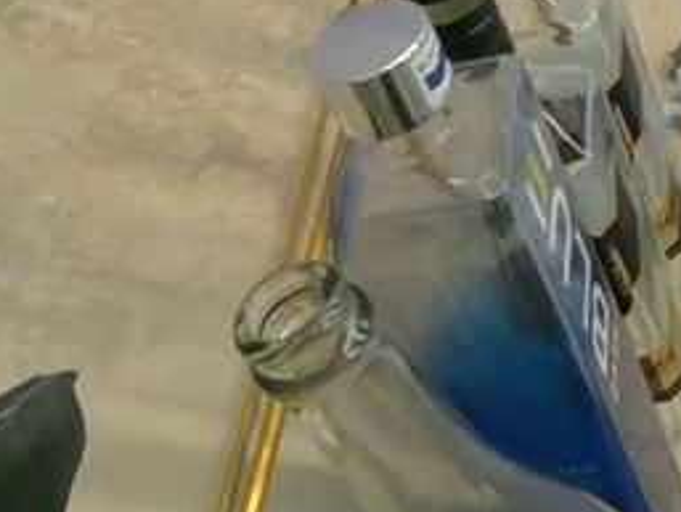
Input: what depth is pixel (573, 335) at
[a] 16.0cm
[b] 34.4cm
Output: b
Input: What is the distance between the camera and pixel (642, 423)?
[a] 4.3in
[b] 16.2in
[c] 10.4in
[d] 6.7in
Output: b
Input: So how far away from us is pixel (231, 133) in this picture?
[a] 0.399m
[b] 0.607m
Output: b
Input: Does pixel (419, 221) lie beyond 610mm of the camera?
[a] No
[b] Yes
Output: a
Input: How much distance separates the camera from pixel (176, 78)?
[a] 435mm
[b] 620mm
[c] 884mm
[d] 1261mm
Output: b
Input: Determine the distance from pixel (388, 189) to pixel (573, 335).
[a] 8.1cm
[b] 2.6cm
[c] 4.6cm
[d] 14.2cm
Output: a
